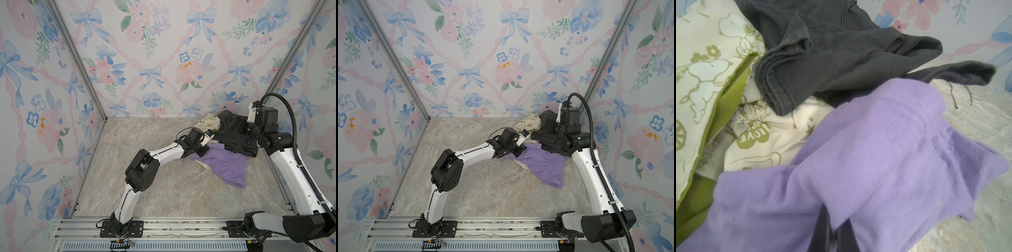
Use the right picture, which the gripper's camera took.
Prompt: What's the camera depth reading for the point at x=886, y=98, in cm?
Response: 9.4 cm

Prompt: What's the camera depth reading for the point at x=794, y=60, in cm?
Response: 16.7 cm

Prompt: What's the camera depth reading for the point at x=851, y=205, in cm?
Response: 7.9 cm

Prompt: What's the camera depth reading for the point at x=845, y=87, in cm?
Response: 20.0 cm

